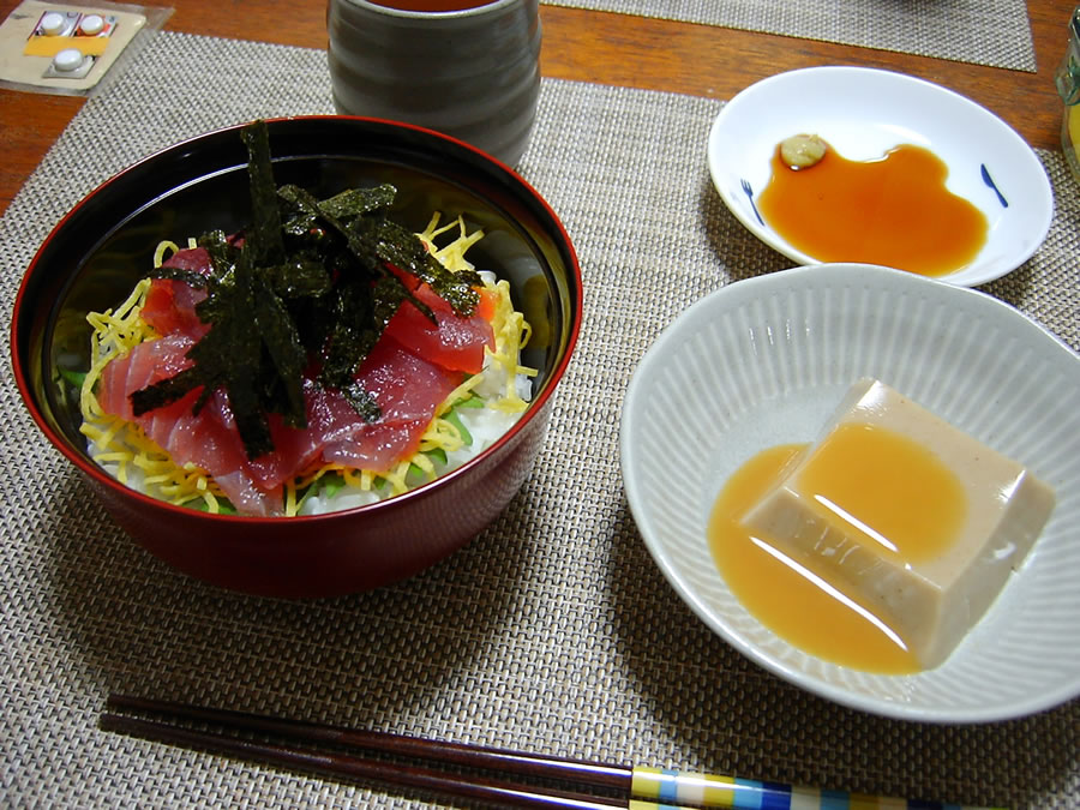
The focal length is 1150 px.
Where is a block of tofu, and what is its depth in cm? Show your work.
Location: (906, 516)
Endpoints: (793, 461), (1014, 569)
Span in pixels = √((1014 - 793)² + (569 - 461)²) = 246 px
True span ≈ 5.8 cm
Distance from the camera = focal length × true span / span in pixels = 1150 × 5.8 / 246 = 27.1 cm
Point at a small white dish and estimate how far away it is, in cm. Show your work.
Location: (876, 131)
Endpoints: (720, 112), (1051, 191)
Span in pixels = √((1051 - 720)² + (191 - 112)²) = 340 px
True span ≈ 11.4 cm
Distance from the camera = focal length × true span / span in pixels = 1150 × 11.4 / 340 = 38.6 cm
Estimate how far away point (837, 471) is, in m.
0.279
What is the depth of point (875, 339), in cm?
31.7
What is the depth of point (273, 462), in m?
0.250
